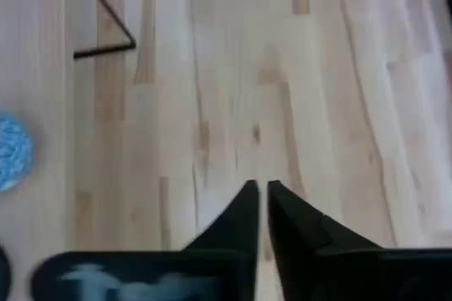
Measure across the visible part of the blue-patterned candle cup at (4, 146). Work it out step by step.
True span ≈ 5.2 cm
Endpoints: (4, 113), (4, 190)
Span in the image = 190 - 113 = 77 px
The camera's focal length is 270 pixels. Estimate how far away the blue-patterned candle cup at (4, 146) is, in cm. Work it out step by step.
Depth = focal length * true span / span in the image = 270 * 5.2 / 77 = 18.2 cm
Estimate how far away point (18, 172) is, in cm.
18.5
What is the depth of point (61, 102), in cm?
21.1
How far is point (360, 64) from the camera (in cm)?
35.9
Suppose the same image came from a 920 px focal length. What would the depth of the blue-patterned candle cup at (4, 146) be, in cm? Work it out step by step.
Depth = focal length * true span / span in the image = 920 * 5.2 / 77 = 62.1 cm
